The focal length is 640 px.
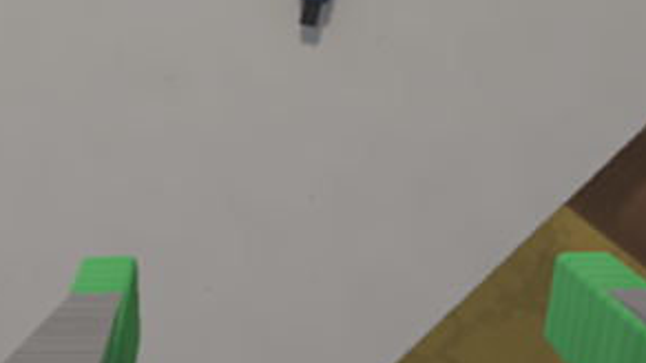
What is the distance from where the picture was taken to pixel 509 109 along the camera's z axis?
1.125 ft

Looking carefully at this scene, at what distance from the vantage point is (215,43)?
0.308m

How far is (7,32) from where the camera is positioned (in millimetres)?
290

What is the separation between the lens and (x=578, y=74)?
34.1 cm

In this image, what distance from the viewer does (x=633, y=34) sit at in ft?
1.108
